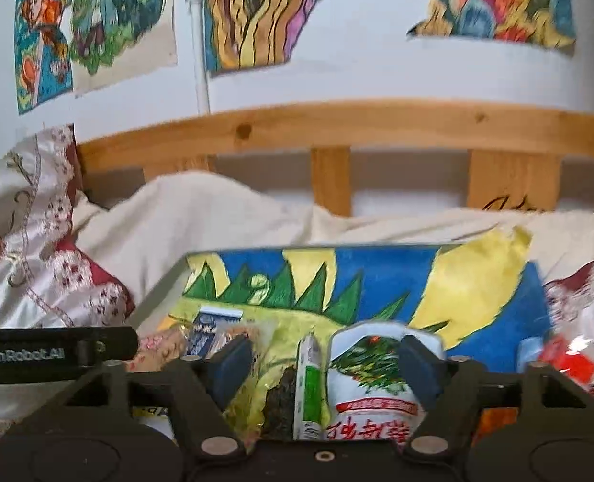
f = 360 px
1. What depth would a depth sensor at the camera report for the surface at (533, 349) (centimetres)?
20.0
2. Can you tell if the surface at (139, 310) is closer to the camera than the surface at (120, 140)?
Yes.
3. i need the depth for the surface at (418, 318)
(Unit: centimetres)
28.5
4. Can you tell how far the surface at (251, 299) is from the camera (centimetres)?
35.3
